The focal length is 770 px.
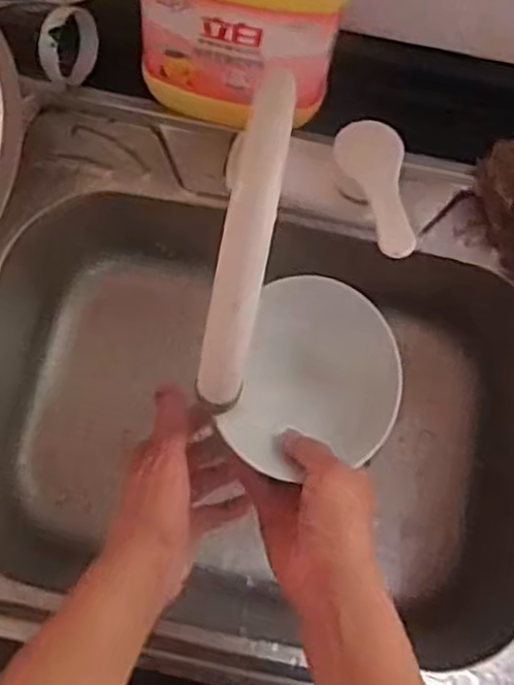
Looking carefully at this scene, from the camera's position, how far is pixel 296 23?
49.8 centimetres

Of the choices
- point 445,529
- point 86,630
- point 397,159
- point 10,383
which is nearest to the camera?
point 86,630

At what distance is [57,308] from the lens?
734mm

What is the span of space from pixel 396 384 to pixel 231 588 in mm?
190

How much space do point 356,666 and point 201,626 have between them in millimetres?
160

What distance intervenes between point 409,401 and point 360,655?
1.154ft

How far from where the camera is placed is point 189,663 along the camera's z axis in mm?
568

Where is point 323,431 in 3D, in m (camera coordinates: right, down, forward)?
(0.046, 0.060, 0.553)

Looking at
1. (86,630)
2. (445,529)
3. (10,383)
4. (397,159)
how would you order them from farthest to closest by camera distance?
(445,529)
(10,383)
(397,159)
(86,630)

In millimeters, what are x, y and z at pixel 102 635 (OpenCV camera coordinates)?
(-84, 156, 446)

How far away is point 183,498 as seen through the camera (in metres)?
0.500

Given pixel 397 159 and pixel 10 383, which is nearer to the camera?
pixel 397 159

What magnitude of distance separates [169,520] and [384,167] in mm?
274

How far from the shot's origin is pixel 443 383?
0.757 metres

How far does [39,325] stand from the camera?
2.343 feet

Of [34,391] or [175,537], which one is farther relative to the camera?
[34,391]

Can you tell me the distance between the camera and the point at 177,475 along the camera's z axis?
502 millimetres

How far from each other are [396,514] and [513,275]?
0.870ft

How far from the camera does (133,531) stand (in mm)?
481

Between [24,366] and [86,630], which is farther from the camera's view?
[24,366]

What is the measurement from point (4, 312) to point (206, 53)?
0.271 metres

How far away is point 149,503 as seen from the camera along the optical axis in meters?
0.488

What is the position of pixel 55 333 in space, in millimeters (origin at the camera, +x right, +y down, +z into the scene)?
(-193, -10, 742)
